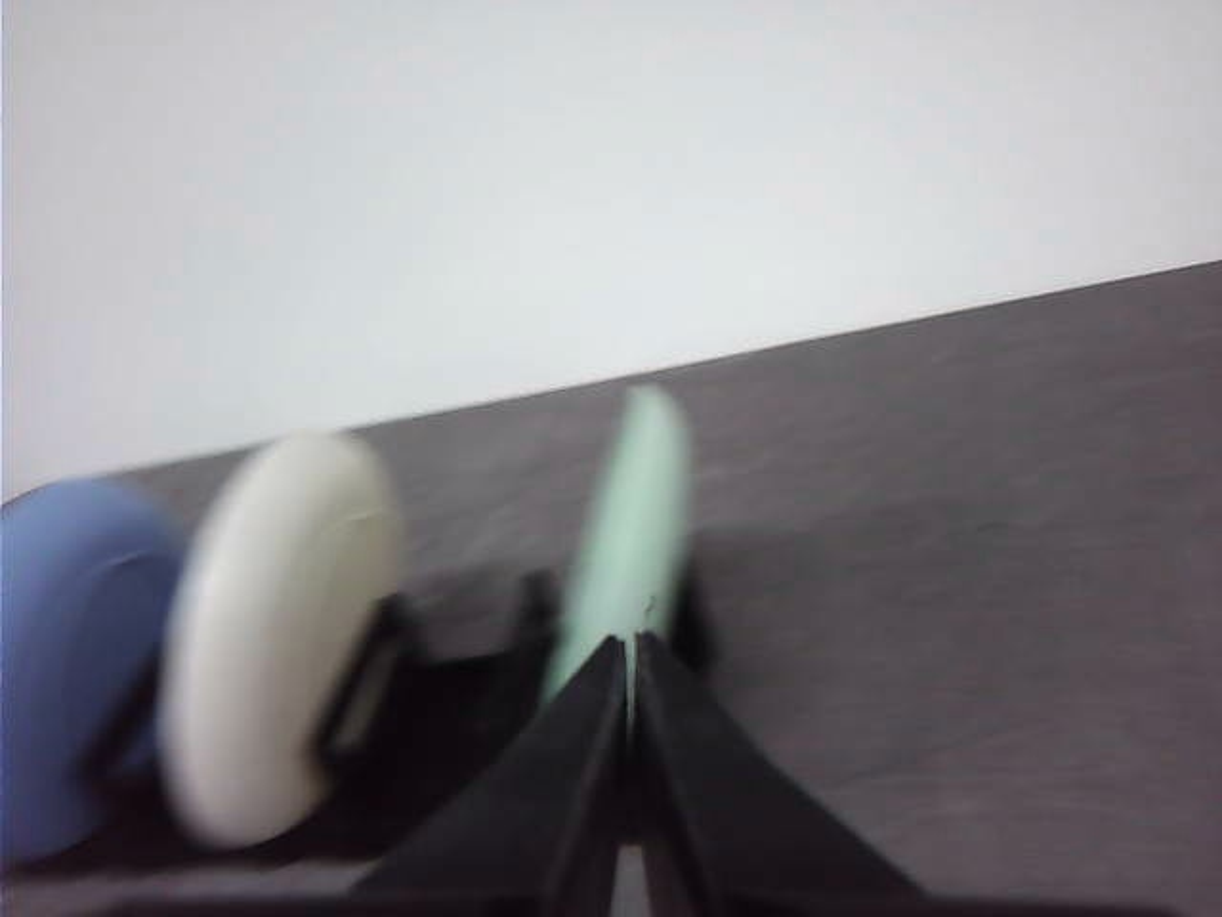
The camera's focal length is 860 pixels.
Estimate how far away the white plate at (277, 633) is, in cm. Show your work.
Actual size ≈ 19.0 cm
Edges: (200, 837), (340, 436)
Size in pixels = √((340 - 200)² + (837 - 436)²) = 425 px
Depth = focal length · actual size / size in pixels = 860 · 19.0 / 425 = 38.4 cm
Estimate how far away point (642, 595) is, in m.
0.31
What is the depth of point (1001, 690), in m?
0.40
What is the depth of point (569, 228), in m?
0.74
